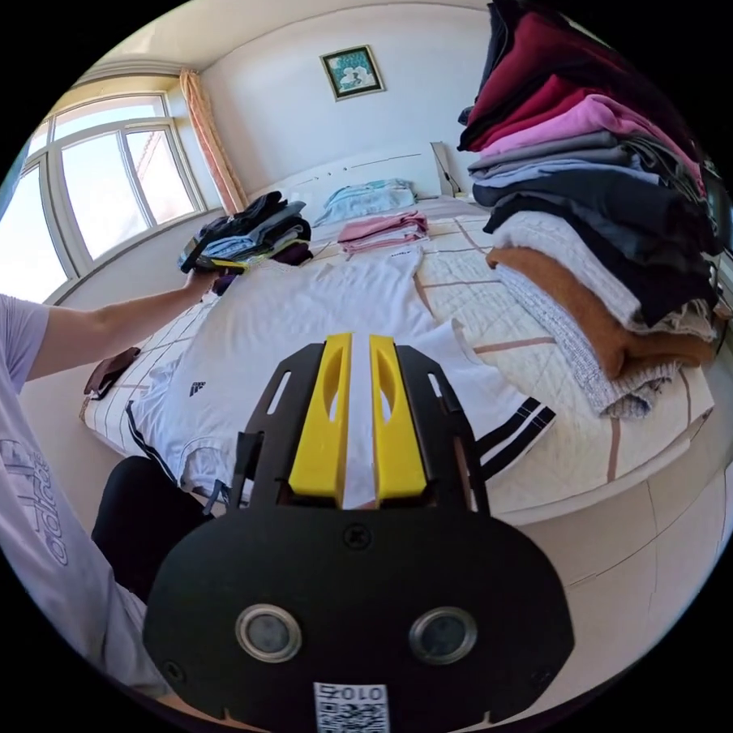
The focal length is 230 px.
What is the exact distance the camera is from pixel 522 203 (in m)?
0.224

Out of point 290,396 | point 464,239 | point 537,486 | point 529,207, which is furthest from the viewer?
point 464,239

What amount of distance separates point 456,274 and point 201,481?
61.9 cm

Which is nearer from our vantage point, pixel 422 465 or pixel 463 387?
pixel 422 465

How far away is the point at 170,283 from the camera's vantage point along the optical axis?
1228 mm

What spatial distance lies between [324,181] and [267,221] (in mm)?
1650

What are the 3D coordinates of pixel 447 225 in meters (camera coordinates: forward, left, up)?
(0.771, -0.322, 0.557)

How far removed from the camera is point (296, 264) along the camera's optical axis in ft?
2.610

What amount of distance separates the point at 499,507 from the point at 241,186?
2794 millimetres

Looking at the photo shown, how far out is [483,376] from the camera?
23.5 cm

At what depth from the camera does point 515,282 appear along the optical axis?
0.318 metres

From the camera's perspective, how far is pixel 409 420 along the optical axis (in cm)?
7.8

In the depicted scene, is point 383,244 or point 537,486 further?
point 383,244

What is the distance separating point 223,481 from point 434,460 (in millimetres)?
333

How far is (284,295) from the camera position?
566 millimetres

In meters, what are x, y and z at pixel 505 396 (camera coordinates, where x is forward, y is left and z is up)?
(0.212, -0.145, -0.030)

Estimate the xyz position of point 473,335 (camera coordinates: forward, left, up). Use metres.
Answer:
(0.289, -0.144, 0.042)

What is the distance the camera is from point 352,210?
153.3cm

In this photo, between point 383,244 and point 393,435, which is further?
point 383,244

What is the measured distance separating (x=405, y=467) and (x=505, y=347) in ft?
0.843

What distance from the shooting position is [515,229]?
26.2cm

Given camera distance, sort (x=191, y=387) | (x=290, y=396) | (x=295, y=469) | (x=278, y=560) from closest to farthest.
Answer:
(x=278, y=560)
(x=295, y=469)
(x=290, y=396)
(x=191, y=387)

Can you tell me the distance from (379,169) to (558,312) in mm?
2199
